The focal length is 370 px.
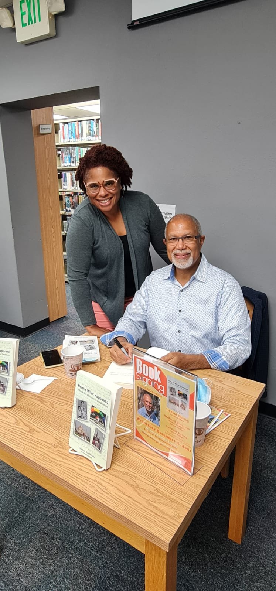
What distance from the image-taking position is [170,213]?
2.52m

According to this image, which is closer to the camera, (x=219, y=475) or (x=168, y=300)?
(x=168, y=300)

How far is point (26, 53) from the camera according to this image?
2957 mm

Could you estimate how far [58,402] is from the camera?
128 cm

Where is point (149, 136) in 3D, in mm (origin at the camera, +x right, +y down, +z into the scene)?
(79, -1068, 2463)

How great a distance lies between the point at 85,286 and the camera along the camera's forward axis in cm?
189

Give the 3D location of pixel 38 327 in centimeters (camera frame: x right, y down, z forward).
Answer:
(-108, 35, 402)

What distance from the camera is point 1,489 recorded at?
1935mm

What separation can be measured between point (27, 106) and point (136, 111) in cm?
143

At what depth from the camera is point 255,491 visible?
6.10 ft

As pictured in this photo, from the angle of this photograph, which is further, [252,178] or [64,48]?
[64,48]

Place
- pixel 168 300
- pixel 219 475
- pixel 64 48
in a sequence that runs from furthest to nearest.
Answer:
pixel 64 48 → pixel 219 475 → pixel 168 300

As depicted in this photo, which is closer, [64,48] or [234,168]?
[234,168]

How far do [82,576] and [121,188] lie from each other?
68.0 inches

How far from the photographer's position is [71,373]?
142 centimetres

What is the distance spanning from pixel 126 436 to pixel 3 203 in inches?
119

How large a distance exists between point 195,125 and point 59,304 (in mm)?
2636

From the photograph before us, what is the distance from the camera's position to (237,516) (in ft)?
5.07

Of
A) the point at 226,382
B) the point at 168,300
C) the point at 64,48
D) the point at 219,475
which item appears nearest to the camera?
the point at 226,382

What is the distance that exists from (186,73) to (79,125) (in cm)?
335

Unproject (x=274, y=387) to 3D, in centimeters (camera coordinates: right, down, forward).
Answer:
(89, 60, 240)

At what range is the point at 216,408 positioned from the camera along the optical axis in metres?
1.23

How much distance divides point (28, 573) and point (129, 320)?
3.66 feet
